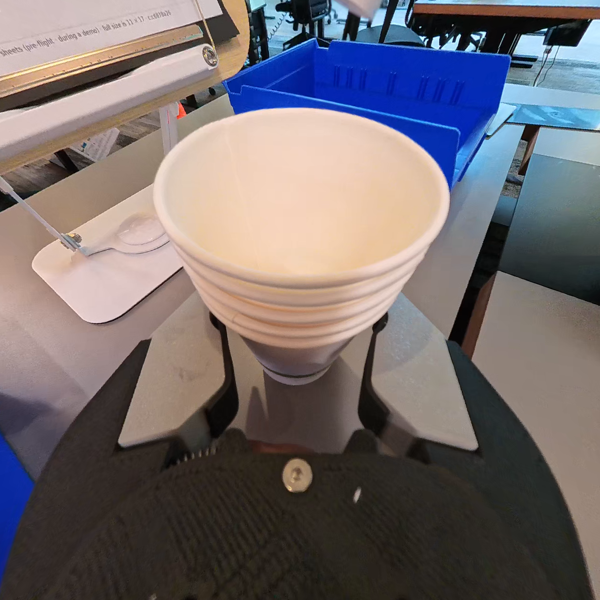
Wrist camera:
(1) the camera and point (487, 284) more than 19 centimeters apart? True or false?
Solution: True
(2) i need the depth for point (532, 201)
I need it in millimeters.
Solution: Around 307 millimeters
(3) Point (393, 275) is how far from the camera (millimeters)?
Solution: Around 66 millimeters
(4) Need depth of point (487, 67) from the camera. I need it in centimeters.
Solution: Around 31.2 centimeters
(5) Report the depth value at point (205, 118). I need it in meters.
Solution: Around 0.498 meters
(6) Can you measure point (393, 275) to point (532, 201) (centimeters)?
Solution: Around 37.3 centimeters
